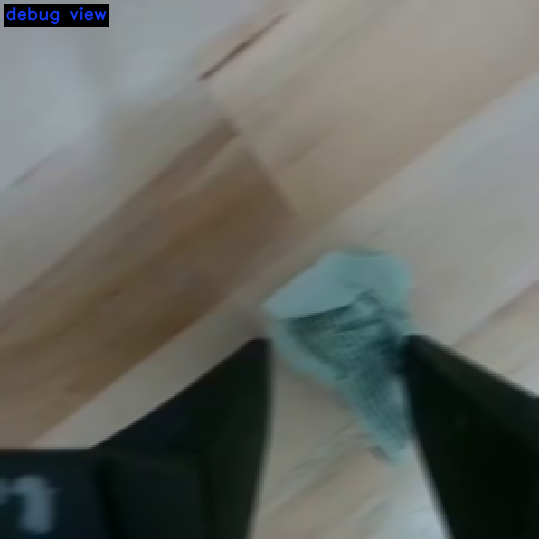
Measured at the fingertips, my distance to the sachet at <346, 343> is 0.7 cm.
